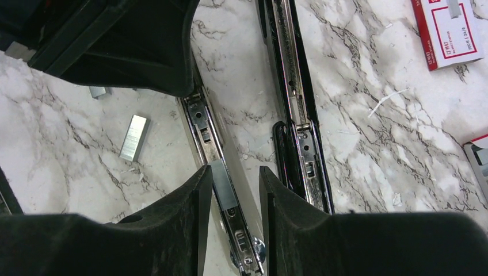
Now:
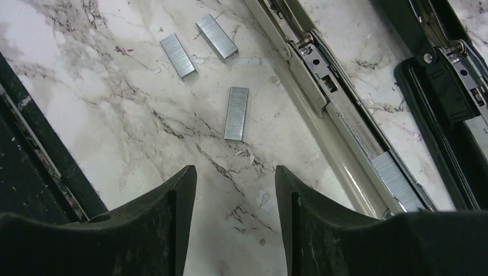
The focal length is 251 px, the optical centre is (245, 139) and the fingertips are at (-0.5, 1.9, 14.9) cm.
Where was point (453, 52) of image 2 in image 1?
[303, 129]
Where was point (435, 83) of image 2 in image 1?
[290, 149]
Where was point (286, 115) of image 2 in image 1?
[176, 146]
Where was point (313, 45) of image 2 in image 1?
[200, 100]
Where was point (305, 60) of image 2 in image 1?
[189, 112]
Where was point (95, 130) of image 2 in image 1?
[13, 126]
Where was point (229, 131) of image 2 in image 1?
[125, 151]
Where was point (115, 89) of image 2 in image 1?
[37, 93]
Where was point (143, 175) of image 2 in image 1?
[49, 173]
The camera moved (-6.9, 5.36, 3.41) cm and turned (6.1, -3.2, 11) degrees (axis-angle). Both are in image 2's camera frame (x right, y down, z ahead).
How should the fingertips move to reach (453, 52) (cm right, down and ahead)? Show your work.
Same point in image 1: (303, 129)
Lens distortion: small
With the camera's turn undone = (303, 129) rotated by (-6.1, 3.2, -11) degrees = (317, 143)
Disparity in x = 317 - 453 = -136 px
Pixels from centre = 317 - 245 = 72 px
Depth = (focal length * move right - pixels from centre * move ahead) / disparity = (251 * (-6.9) - 72 * 3.41) / (-136) = (-1731.9 - 245.52) / (-136) = -1977.42 / (-136) = 14.5 cm
Right of the camera ~ 12.2 cm
Down from the camera ~ -5.1 cm
From the fingertips = (right, down, depth) - fingertips = (12.2, -5.1, 14.5) - (-0.5, 1.9, 14.9) = (12.7, -7.0, -0.4) cm
Between the fingers? no
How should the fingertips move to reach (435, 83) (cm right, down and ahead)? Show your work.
Same point in image 1: (290, 149)
Lens distortion: small
With the camera's turn undone = (290, 149) rotated by (-6.1, 3.2, -11) degrees = (309, 166)
Disparity in x = 309 - 435 = -126 px
Pixels from centre = 309 - 245 = 64 px
Depth = (focal length * move right - pixels from centre * move ahead) / disparity = (251 * (-6.9) - 64 * 3.41) / (-126) = (-1731.9 - 218.24) / (-126) = -1950.14 / (-126) = 15.5 cm
Right of the camera ~ 12.0 cm
Down from the camera ~ -3.5 cm
From the fingertips = (right, down, depth) - fingertips = (12.0, -3.5, 15.5) - (-0.5, 1.9, 14.9) = (12.5, -5.4, 0.6) cm
Between the fingers? no
